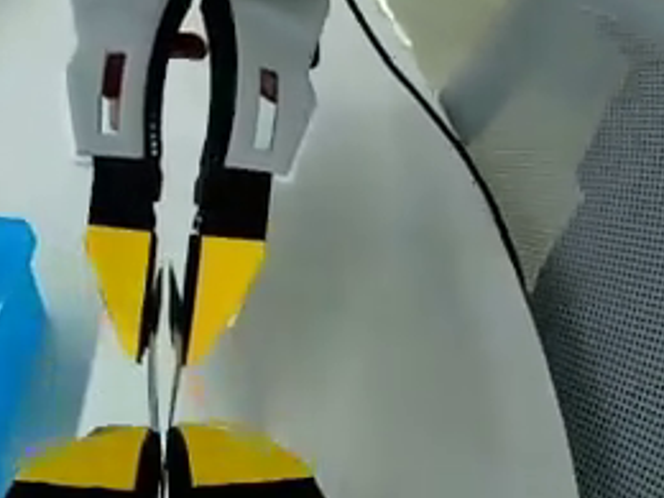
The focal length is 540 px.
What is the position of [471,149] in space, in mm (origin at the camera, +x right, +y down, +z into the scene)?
(106, -69, 389)

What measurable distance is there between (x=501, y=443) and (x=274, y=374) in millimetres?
110

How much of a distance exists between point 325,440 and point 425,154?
0.680 ft

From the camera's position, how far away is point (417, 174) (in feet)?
1.11

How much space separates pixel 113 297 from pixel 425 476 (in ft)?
0.48

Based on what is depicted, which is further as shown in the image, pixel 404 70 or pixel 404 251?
pixel 404 70

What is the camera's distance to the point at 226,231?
0.17 m

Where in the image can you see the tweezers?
[162,381]

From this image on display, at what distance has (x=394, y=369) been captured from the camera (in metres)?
0.24

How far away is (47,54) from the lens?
1.229 ft

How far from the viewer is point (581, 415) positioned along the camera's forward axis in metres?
0.27

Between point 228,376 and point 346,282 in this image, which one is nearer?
point 228,376

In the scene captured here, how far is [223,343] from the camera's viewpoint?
237 millimetres

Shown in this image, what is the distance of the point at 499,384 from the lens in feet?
0.81

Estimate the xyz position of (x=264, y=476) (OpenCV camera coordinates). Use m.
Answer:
(-0.009, 0.040, 0.089)

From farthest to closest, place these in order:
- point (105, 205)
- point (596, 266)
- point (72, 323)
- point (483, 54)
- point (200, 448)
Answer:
point (483, 54), point (596, 266), point (72, 323), point (105, 205), point (200, 448)

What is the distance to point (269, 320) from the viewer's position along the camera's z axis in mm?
249

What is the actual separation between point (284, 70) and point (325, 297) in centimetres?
12.7
